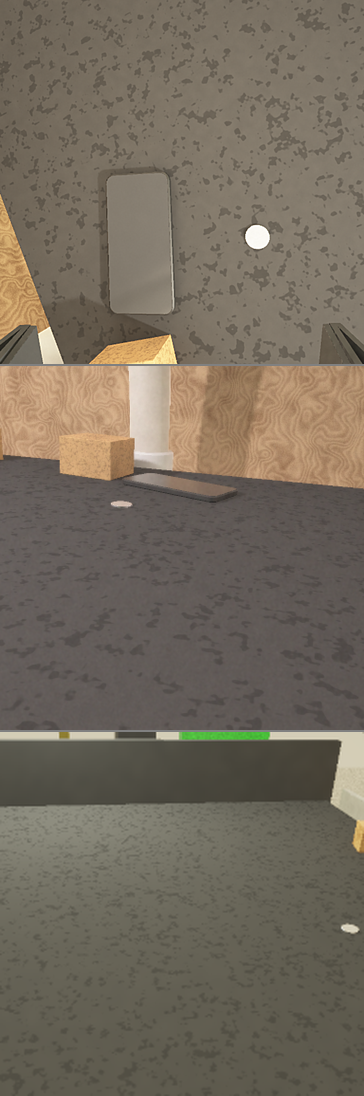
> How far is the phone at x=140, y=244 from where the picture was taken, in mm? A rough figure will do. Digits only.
357
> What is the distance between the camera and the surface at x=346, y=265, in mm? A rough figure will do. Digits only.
312
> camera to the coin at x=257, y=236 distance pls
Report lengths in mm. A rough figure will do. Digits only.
333
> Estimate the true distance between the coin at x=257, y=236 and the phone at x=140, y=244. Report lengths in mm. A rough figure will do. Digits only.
125
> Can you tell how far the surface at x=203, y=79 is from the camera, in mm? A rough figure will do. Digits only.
356
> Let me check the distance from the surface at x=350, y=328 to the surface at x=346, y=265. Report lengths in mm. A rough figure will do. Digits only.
60
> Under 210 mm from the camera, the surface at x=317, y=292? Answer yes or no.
No.
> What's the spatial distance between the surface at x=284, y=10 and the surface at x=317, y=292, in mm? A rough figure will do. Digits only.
294
